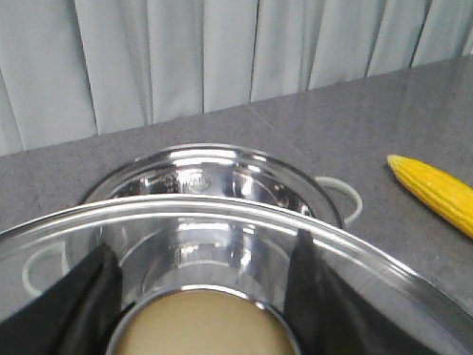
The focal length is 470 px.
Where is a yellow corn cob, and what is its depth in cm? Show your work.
Pixel: (465, 208)
Opposite edges: (435, 211), (456, 178)
Apparent span = sqrt((456 - 435)^2 + (211 - 178)^2) = 39 px
Actual span: about 4.9 cm
Distance = focal length * actual span / apparent span = 470 * 4.9 / 39 = 59.1 cm
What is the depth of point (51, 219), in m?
0.18
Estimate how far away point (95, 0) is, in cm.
63.1
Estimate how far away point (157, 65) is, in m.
0.74
